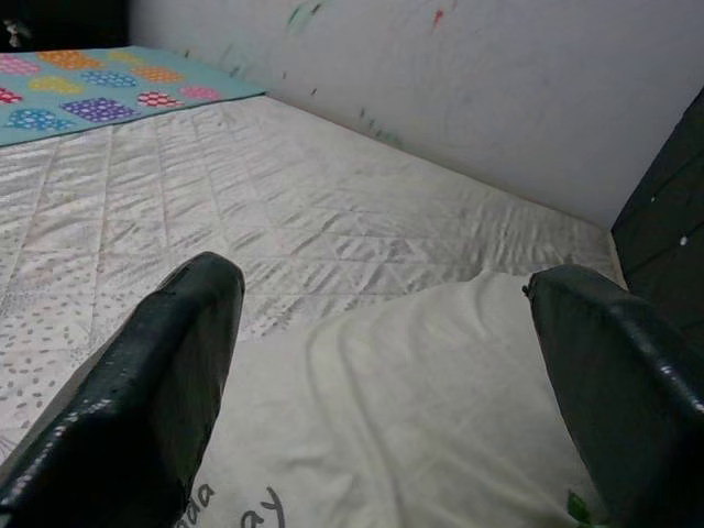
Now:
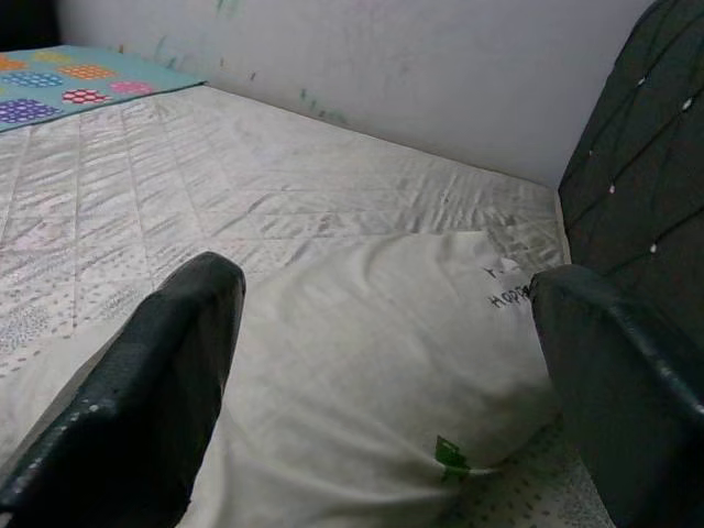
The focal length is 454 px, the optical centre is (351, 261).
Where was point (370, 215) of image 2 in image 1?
[435, 243]
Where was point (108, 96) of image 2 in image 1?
[179, 100]
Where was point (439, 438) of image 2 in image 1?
[570, 492]
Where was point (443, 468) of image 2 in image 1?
[576, 523]
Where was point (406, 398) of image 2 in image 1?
[540, 450]
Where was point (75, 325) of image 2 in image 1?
hidden
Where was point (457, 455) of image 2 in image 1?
[583, 511]
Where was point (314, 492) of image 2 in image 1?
out of view
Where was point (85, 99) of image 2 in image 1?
[158, 102]
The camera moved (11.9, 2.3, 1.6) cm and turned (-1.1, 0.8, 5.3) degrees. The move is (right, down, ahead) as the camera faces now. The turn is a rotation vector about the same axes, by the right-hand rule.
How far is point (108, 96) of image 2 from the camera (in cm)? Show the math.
Same point in image 1: (179, 100)
Lens distortion: small
Without the rotation = (179, 100) rotated by (1.1, -0.8, -5.3) degrees = (156, 106)
Disparity in x = 156 − 108 = 48 px
Pixels from centre = 156 − 351 = -195 px
Depth = (focal length × move right − pixels from centre × move ahead) / disparity = (454 × 11.9 − (-195) × 1.6) / 48 = (5402.6 − (-312)) / 48 = 5714.6 / 48 = 119.1 cm
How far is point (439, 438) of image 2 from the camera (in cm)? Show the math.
Same point in image 1: (570, 492)
Lens distortion: small
Without the rotation = (570, 492) rotated by (1.1, -0.8, -5.3) degrees = (580, 459)
Disparity in x = 580 − 439 = 141 px
Pixels from centre = 580 − 351 = 229 px
Depth = (focal length × move right − pixels from centre × move ahead) / disparity = (454 × 11.9 − 229 × 1.6) / 141 = (5402.6 − 366.4) / 141 = 5036.2 / 141 = 35.7 cm
